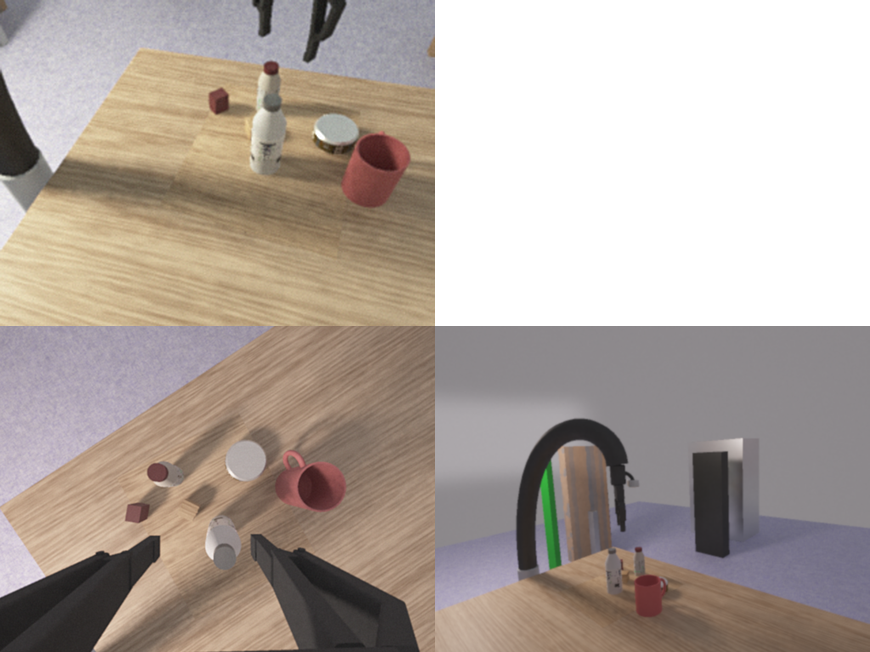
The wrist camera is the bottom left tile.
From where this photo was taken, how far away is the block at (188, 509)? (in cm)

34.1

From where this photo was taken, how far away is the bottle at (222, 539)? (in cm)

24.1

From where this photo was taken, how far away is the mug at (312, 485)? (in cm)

37.1

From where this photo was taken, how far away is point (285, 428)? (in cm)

37.3

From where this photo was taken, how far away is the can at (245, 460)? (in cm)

33.9

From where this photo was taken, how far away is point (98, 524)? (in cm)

37.4

